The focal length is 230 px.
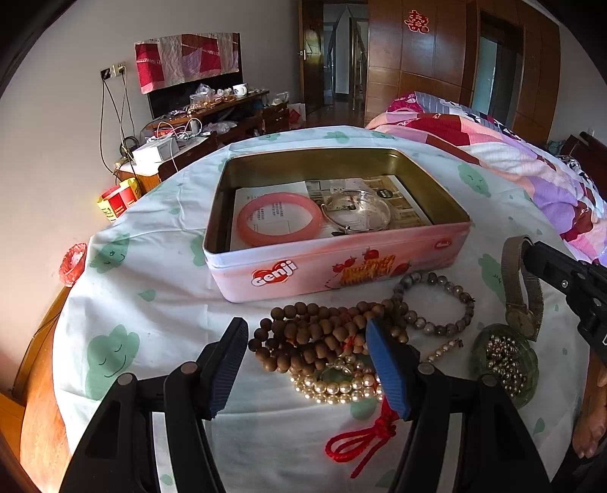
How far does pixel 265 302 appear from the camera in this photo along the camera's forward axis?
157 mm

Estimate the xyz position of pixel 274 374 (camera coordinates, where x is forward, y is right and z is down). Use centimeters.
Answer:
(12.1, -1.8, 6.4)

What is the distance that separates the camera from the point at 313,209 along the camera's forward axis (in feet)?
0.716

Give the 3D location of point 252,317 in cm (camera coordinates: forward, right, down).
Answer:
(14.8, -3.5, 3.7)

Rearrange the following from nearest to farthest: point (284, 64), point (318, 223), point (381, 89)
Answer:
point (318, 223) → point (284, 64) → point (381, 89)

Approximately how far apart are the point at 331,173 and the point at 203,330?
0.216 metres

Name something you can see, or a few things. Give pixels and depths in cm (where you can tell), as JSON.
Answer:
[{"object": "wooden bead string", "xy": [315, 336]}, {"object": "wristwatch", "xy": [522, 288]}, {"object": "pink tin", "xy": [338, 266], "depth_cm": 14.6}, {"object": "cloud-print cloth", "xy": [152, 266], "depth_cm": 17.1}, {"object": "silver bangle", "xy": [357, 216]}, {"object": "pink bangle", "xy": [279, 224]}]

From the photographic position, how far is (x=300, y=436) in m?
0.096

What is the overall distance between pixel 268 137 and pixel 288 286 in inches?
12.59

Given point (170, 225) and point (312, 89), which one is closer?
point (170, 225)

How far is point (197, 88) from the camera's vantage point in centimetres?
111.0

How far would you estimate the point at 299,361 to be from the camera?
0.361ft

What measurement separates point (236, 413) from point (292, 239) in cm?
13.8

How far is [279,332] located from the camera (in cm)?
11.6

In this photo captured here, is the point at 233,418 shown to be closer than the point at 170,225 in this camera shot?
Yes

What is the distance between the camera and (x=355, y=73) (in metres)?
3.301

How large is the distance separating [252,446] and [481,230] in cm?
28.1

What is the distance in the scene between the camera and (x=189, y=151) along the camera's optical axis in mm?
962
